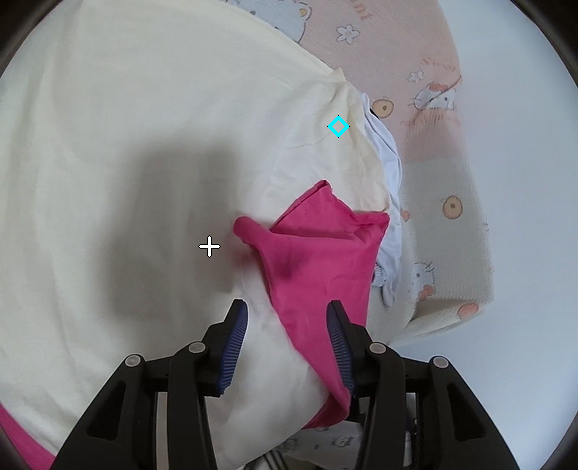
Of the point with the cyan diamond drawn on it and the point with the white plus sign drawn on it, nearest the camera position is the point with the white plus sign drawn on it.
